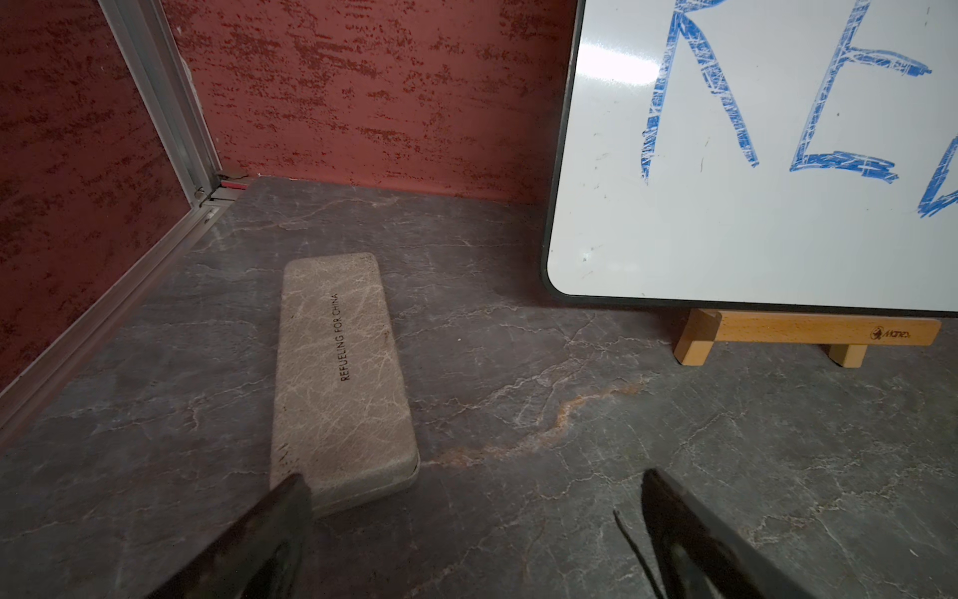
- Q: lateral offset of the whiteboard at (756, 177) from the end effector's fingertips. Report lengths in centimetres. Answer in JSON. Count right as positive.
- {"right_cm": 18.5}
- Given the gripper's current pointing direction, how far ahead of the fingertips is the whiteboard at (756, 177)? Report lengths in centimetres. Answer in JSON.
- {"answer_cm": 16.8}
